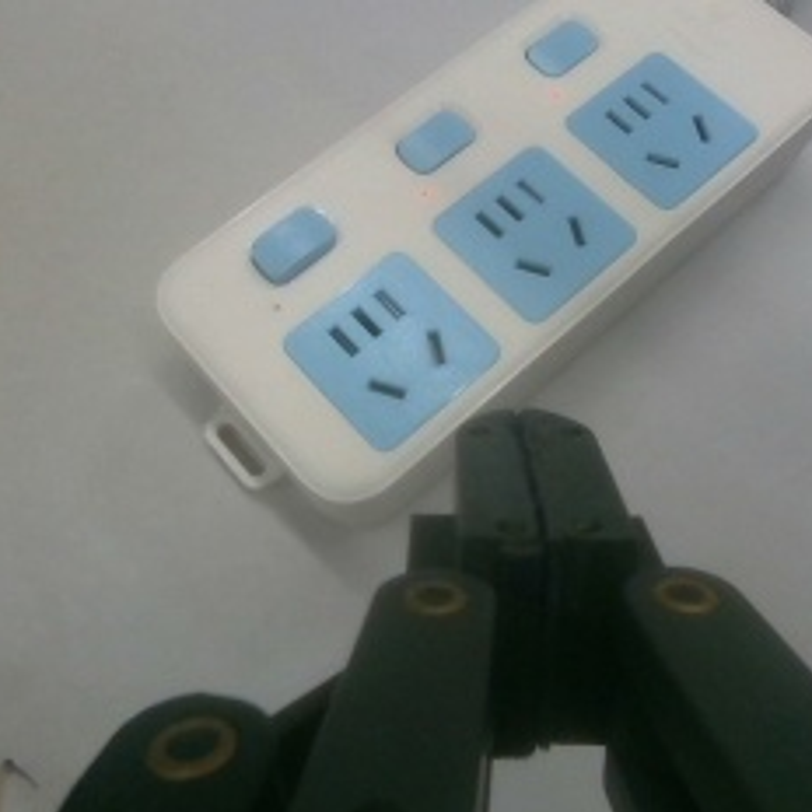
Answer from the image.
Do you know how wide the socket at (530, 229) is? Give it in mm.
33mm

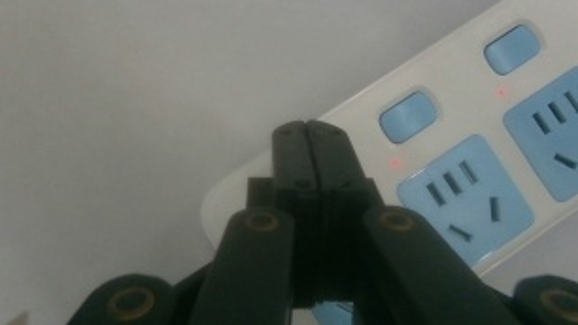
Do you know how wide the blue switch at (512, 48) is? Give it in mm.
11mm

